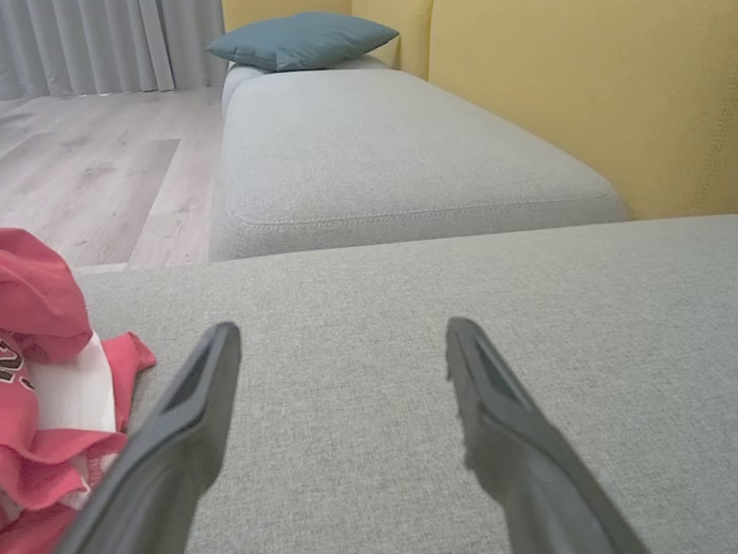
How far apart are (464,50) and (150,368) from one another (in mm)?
1263

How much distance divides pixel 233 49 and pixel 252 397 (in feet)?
5.562

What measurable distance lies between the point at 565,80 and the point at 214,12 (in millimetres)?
3123

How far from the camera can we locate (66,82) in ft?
10.906

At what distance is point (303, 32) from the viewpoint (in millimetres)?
1675

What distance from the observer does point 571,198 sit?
70.5 cm

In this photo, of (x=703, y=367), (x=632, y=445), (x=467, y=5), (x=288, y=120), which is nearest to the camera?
(x=632, y=445)

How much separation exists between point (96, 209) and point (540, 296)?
155.3 centimetres

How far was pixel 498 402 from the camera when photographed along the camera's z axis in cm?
8.3

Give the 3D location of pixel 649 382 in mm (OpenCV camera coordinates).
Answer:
(156, 59, 296)

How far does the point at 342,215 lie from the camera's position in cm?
64.4

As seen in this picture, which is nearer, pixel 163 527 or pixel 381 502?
pixel 163 527

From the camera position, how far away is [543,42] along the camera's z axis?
0.981 metres

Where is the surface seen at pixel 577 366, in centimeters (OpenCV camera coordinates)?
(12.1, 5.2, 30.9)

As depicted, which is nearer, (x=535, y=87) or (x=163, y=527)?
(x=163, y=527)

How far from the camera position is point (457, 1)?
1.375m

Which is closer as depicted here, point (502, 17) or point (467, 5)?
point (502, 17)

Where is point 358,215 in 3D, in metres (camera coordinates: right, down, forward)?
(-0.014, -0.075, 0.646)

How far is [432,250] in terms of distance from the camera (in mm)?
469

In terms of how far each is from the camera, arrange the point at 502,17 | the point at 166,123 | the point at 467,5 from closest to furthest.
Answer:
the point at 502,17
the point at 467,5
the point at 166,123

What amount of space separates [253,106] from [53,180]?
1.121 metres

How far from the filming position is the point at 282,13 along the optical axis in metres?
2.642

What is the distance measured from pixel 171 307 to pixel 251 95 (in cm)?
99.3
